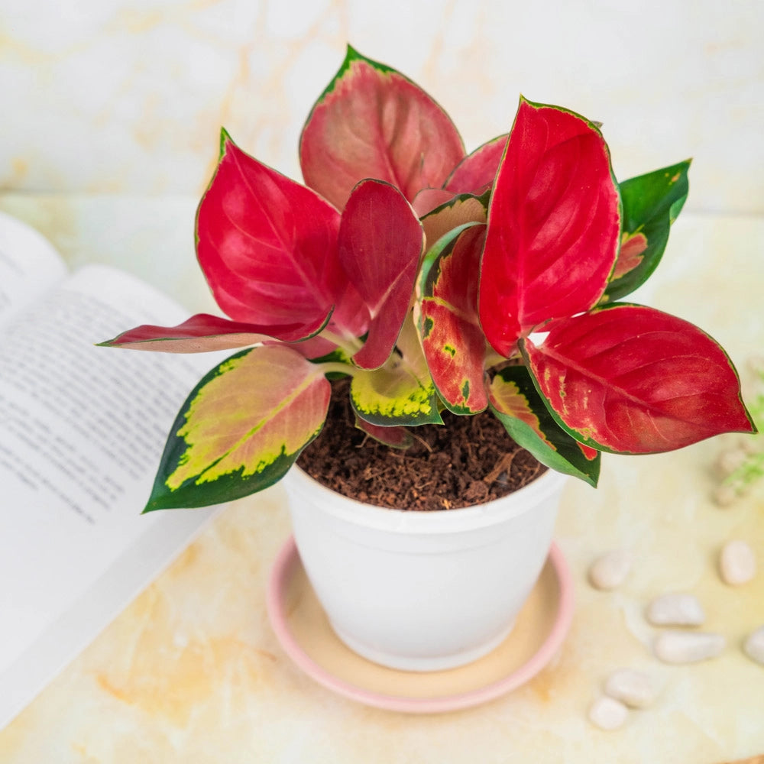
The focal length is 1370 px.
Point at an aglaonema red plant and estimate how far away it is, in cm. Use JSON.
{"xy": [433, 295], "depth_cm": 48.9}
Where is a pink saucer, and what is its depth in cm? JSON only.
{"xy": [419, 687], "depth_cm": 64.9}
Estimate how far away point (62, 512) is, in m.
0.701
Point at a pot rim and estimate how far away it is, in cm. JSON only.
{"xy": [432, 517], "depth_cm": 55.1}
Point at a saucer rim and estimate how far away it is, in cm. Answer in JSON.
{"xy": [406, 700], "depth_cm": 62.0}
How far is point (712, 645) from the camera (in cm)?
66.5
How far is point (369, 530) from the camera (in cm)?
55.8
